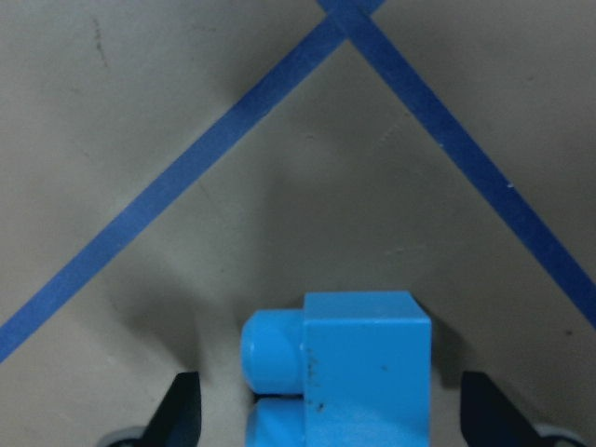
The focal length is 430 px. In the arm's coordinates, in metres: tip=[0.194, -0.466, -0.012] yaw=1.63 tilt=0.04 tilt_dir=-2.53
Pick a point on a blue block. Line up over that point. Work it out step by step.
Blue block: pixel (368, 354)
Going straight down, the gripper lands at: (333, 380)
Gap right in the picture ≈ 0.009 m
Gap up in the picture ≈ 0.022 m
Picture right, in the arm's axes = (cos(yaw), sin(yaw)) = (cos(1.63), sin(1.63)) = (-0.059, 0.998)
Picture up, in the arm's axes = (-sin(yaw), cos(yaw)) = (-0.998, -0.059)
Move = gap right * picture right + gap up * picture up = 0.009 * (-0.059, 0.998) + 0.022 * (-0.998, -0.059) = (-0.022, 0.008) m
Target = tip + move = (0.194, -0.466) + (-0.022, 0.008) = (0.172, -0.458) m
Length of the move = sqrt((-0.022)^2 + 0.008^2) = 0.023 m
Lined up before the move (within 0.02 m)? 0.023 >= 0.02, so no
